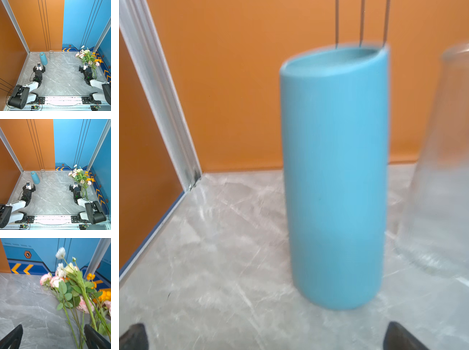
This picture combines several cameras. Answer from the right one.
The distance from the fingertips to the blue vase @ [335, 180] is 11.1 cm.
